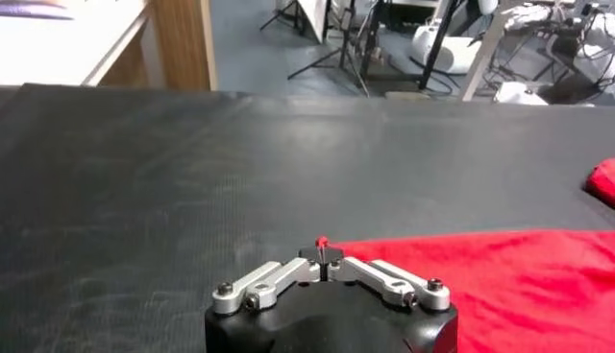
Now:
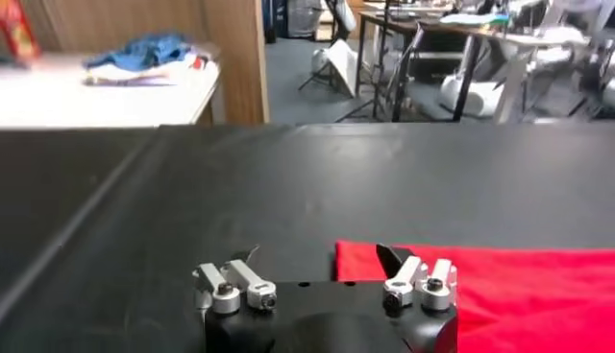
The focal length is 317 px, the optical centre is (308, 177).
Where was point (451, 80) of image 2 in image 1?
[423, 31]
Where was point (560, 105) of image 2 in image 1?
[528, 67]
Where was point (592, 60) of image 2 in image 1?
[574, 23]
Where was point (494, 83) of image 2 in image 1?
[468, 40]
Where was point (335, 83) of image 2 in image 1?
[301, 26]
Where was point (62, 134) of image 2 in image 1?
out of view
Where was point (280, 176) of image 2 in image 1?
[203, 184]
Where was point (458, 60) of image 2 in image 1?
[432, 9]
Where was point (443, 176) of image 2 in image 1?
[437, 186]
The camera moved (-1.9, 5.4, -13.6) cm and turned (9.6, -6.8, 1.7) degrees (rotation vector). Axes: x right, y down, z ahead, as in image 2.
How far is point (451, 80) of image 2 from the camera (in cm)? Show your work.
Match in image 1: (423, 31)
Lens distortion: small
Without the rotation = (423, 31) rotated by (-9.6, 6.8, -1.7) degrees = (455, 82)
Shift in x = 455 − 451 = 4 px, too small to triangulate
Depth ≈ 282.9 cm
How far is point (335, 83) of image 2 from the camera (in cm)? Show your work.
Match in image 1: (301, 26)
Lens distortion: small
Without the rotation = (301, 26) rotated by (-9.6, 6.8, -1.7) degrees = (335, 86)
Shift in y = 86 − 83 = 3 px, too small to triangulate
Depth ≈ 336.4 cm
